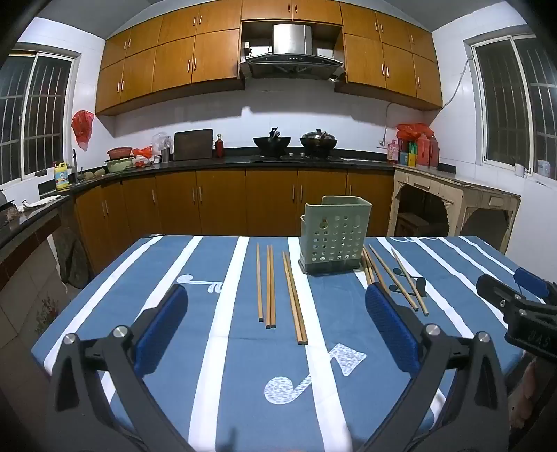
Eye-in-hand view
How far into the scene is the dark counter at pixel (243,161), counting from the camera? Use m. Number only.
1.51
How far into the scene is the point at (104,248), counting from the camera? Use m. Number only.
1.27
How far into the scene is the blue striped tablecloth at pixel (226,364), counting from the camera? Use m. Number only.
0.22
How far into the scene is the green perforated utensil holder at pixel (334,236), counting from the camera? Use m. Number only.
0.39
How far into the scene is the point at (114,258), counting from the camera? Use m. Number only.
1.39
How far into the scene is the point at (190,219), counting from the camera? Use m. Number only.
1.61
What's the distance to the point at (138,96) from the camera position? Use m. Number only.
1.39
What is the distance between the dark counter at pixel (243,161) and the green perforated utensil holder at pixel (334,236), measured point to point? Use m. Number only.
1.28
